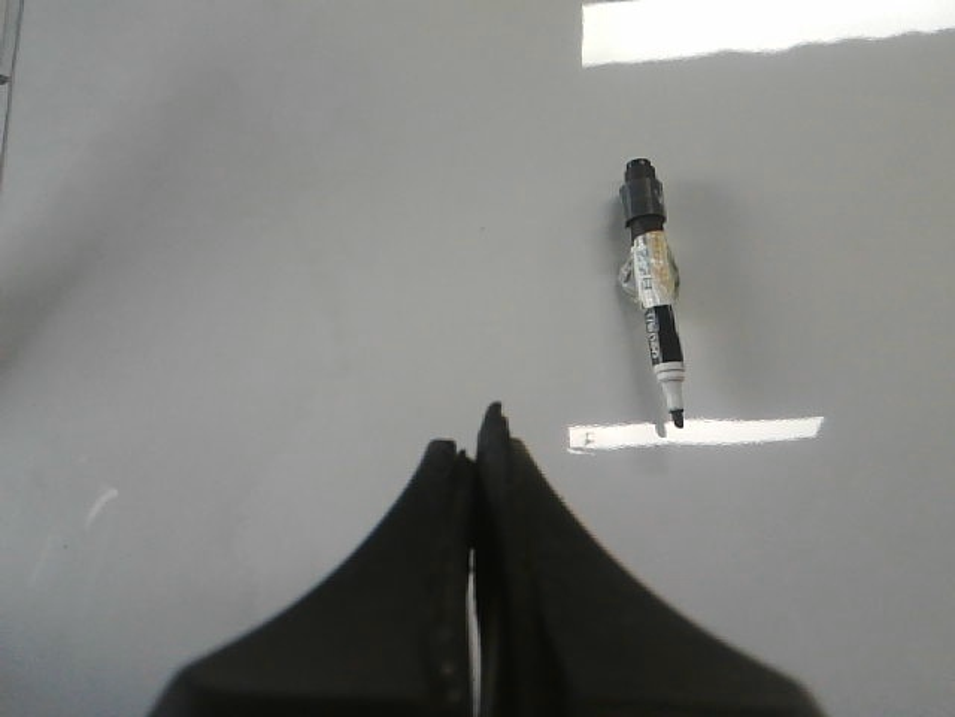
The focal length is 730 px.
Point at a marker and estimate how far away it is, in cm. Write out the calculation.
Position in the image: (642, 193)
Opposite edges: (639, 158), (675, 425)
Apparent size = sqrt((675 - 639)**2 + (425 - 158)**2) = 269 px
Real size ~ 13.2 cm
Depth = focal length * real size / apparent size = 730 * 13.2 / 269 = 35.8 cm
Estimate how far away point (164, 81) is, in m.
0.43
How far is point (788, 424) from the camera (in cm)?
36.0
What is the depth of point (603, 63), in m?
0.42
